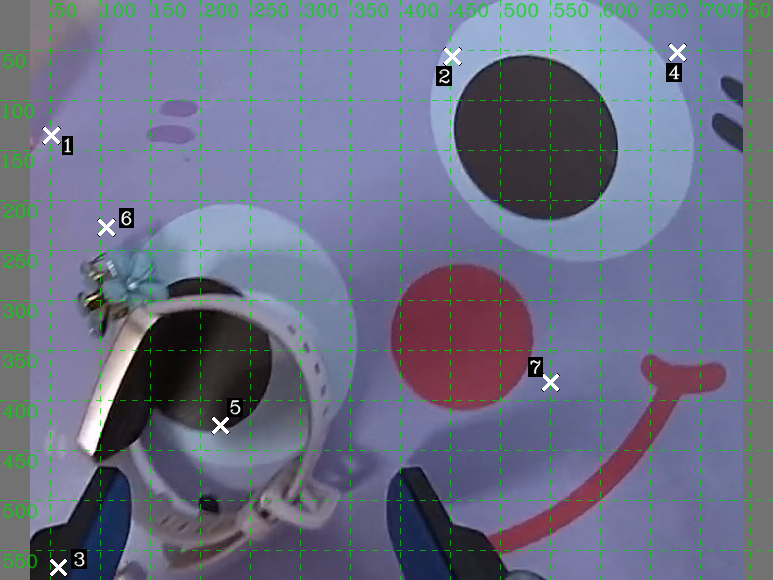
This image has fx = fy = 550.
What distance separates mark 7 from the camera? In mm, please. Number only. 124
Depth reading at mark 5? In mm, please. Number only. 134
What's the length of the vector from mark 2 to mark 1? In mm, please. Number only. 119
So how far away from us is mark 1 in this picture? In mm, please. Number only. 140
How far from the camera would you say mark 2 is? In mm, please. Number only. 126
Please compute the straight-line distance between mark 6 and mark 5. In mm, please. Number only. 64
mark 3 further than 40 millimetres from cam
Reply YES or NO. YES
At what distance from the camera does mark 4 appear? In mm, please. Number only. 119
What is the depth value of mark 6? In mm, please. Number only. 138
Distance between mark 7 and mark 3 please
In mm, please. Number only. 109
